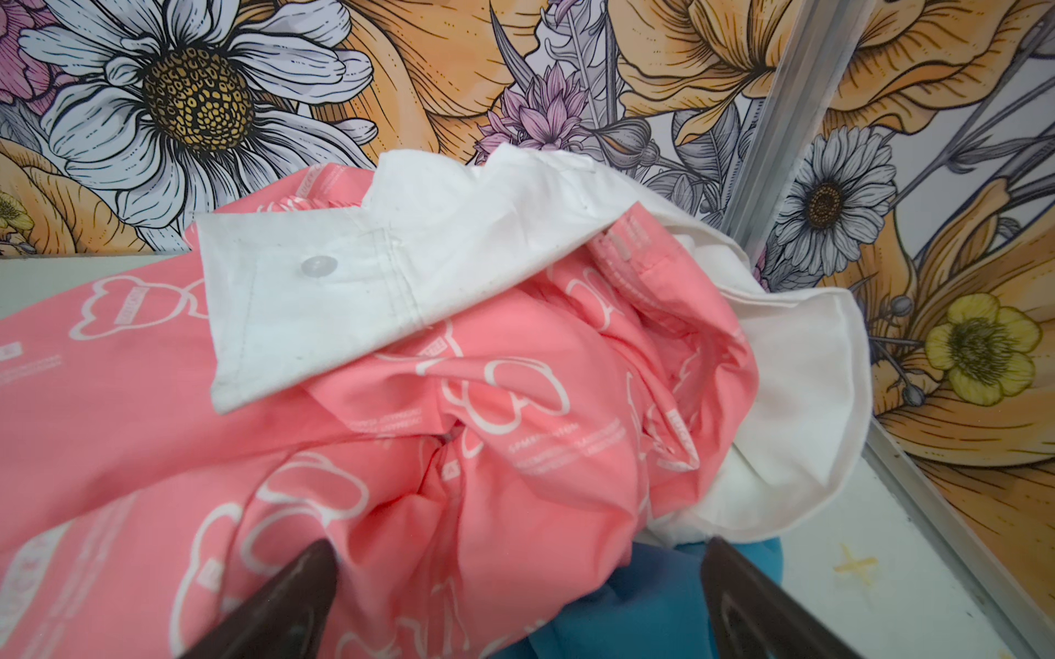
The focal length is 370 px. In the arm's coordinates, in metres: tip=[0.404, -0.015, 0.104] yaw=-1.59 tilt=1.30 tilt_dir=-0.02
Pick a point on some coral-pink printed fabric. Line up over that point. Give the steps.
Coral-pink printed fabric: pixel (399, 456)
Spot straight below the gripper: (514, 590)
Gap right in the image ≈ -0.035 m
Gap up in the image ≈ 0.027 m
Image right, in the arm's axes = (cos(yaw), sin(yaw)) = (cos(-1.59), sin(-1.59)) = (-0.019, -1.000)
Image up, in the arm's axes = (-sin(yaw), cos(yaw)) = (1.000, -0.019)
Move = gap right × image right + gap up × image up = -0.035 × (-0.019, -1.000) + 0.027 × (1.000, -0.019) = (0.028, 0.034) m
Target = tip + move = (0.404, -0.015) + (0.028, 0.034) = (0.432, 0.019) m
Length of the move = √(0.028² + 0.034²) = 0.044 m
Already lined up (within 0.02 m)? 0.044 ≥ 0.02, so no
